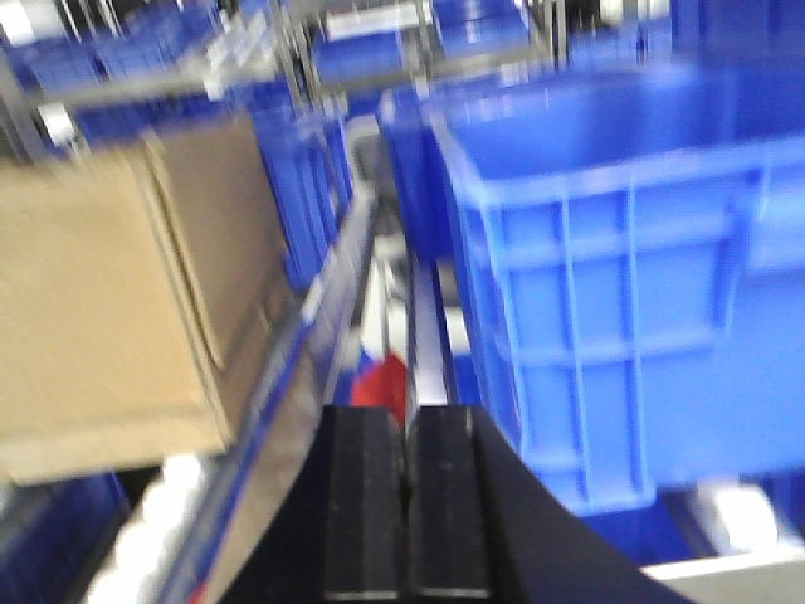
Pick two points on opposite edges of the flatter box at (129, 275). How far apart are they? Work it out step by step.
Physical size ≈ 19.9 cm
Edge pixels: (110, 151), (158, 460)
Size in the image = √((158 - 110)² + (460 - 151)²) = 313 px
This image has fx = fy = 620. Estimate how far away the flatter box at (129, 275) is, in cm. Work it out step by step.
Distance = focal length × physical size / size in the image = 620 × 19.9 / 313 = 39.4 cm
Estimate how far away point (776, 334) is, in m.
0.28
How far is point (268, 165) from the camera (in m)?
0.68
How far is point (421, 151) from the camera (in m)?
0.61
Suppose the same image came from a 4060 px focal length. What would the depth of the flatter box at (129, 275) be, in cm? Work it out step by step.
Distance = focal length × physical size / size in the image = 4060 × 19.9 / 313 = 258.1 cm
